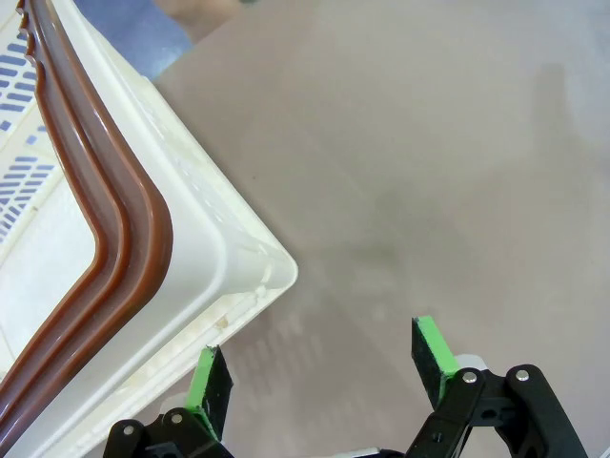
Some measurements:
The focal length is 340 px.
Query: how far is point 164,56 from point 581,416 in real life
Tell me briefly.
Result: Around 553 millimetres.
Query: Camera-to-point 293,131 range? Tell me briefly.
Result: Estimated at 284 millimetres.
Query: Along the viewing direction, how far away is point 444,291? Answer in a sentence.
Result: It's about 257 millimetres away.
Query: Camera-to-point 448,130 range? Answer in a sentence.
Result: Its depth is about 272 millimetres.
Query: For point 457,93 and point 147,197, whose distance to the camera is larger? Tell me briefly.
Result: Farther: point 457,93
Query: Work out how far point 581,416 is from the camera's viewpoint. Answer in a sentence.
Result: That's 224 millimetres.
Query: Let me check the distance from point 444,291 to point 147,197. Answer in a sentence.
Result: They're about 238 millimetres apart.
